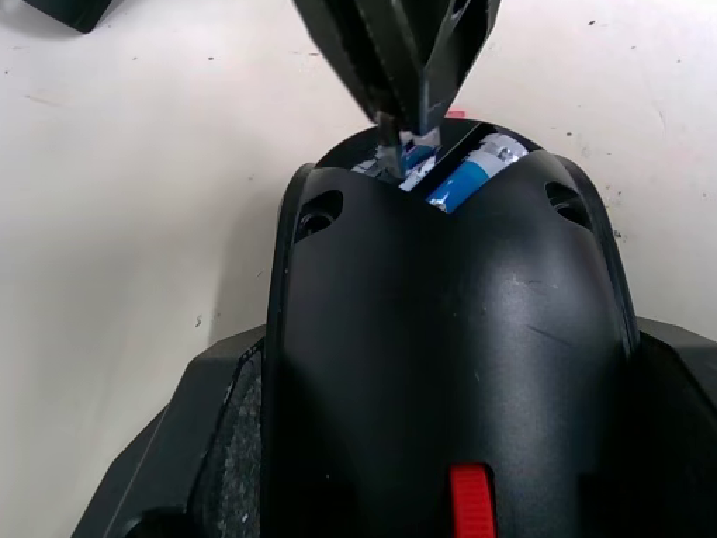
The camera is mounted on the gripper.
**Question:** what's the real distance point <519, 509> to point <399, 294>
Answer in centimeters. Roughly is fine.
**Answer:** 4 centimeters

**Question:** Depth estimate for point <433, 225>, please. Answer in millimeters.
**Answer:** 98 millimeters

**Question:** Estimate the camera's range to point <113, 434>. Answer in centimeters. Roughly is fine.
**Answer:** 11 centimeters

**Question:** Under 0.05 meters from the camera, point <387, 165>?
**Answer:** Nope

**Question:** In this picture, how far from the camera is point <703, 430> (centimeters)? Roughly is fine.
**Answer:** 6 centimeters

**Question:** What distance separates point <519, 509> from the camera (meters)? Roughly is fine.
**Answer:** 0.07 meters

